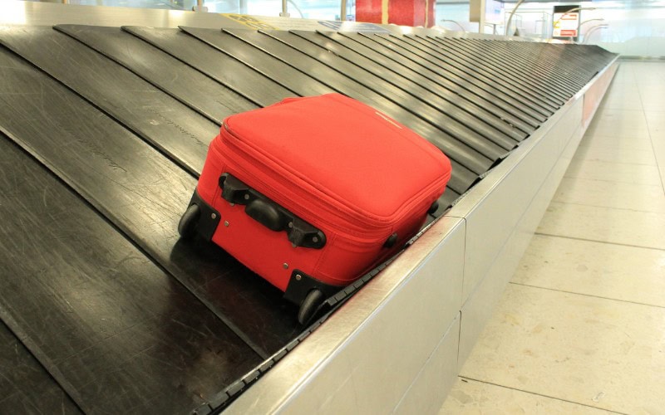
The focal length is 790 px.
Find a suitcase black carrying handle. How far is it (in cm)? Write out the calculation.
Location: (271, 213)
Opposite edges: (219, 181), (322, 246)
Size in the image = √((322 − 219)² + (246 − 181)²) = 122 px
Physical size ≈ 21.3 cm
Depth = focal length × physical size ÷ size in the image = 790 × 21.3 ÷ 122 = 137.9 cm
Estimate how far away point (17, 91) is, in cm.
170.9
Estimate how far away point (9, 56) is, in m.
1.827
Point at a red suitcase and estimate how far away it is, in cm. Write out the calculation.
Location: (313, 193)
Opposite edges: (181, 218), (448, 171)
Size in the image = √((448 − 181)² + (218 − 171)²) = 271 px
Physical size ≈ 48.4 cm
Depth = focal length × physical size ÷ size in the image = 790 × 48.4 ÷ 271 = 141.1 cm
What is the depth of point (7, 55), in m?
1.830
